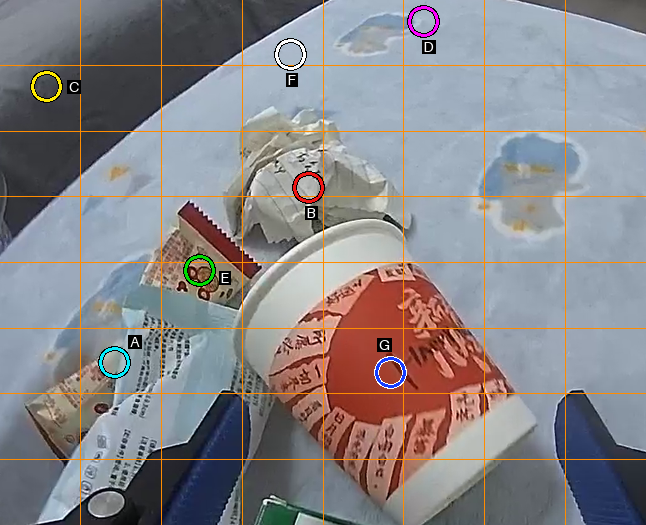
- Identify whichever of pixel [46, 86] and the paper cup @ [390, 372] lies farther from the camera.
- Pixel [46, 86]
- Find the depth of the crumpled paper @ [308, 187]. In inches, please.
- 9.0 inches
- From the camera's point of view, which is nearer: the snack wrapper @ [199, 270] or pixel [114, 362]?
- Pixel [114, 362]
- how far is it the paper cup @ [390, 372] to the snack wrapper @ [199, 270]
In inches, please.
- 4.4 inches
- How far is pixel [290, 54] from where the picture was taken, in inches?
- 15.4 inches
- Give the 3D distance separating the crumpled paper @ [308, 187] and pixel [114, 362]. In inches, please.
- 4.4 inches
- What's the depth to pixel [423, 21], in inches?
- 15.8 inches
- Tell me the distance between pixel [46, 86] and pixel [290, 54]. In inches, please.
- 13.0 inches
